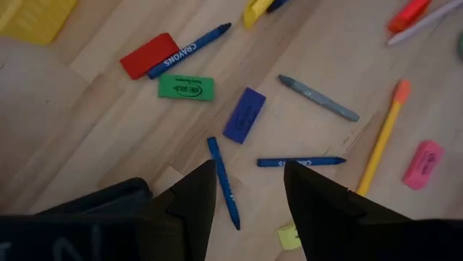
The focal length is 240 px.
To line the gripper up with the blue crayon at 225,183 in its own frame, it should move 1.7cm to the left and 6.1cm down.
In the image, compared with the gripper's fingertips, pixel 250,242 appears lower.
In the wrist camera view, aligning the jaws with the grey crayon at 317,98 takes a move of 7.1cm to the right and 1.0cm up.
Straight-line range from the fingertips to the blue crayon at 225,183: 10.8cm.
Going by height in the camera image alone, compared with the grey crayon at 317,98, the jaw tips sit lower.
